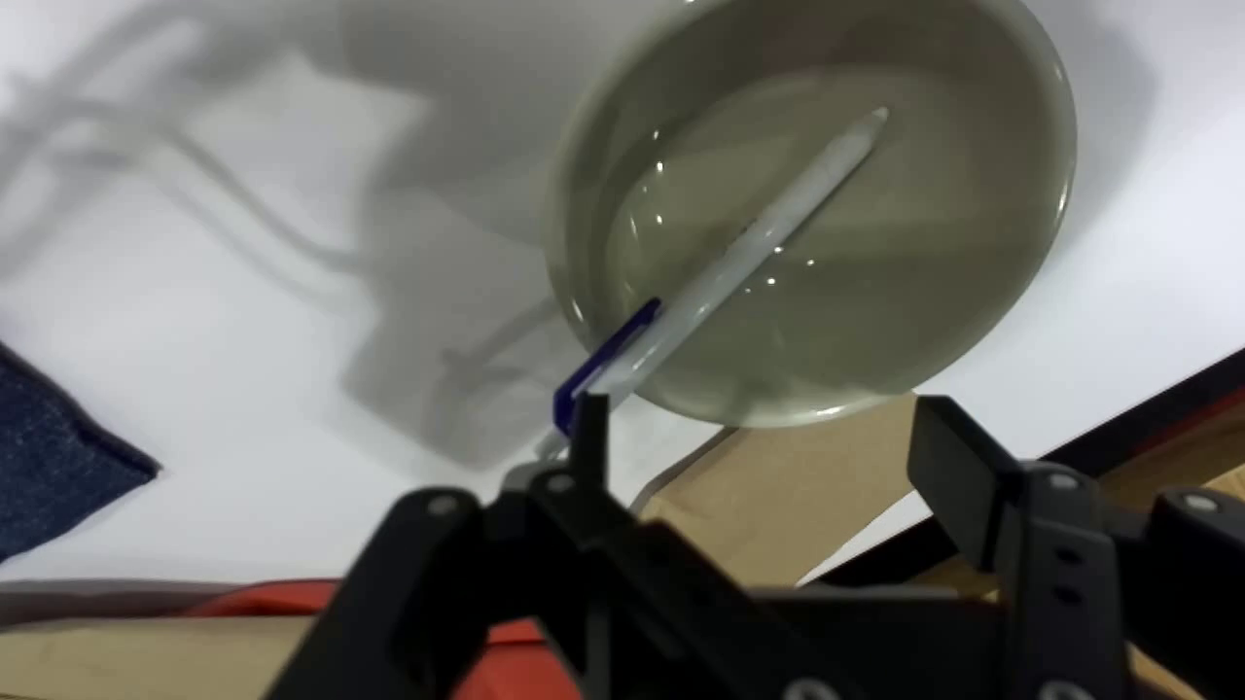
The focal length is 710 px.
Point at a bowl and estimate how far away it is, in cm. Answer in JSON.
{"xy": [750, 76], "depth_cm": 19.8}
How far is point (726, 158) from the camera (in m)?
0.219
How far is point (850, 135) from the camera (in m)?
0.211
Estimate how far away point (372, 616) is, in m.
0.089
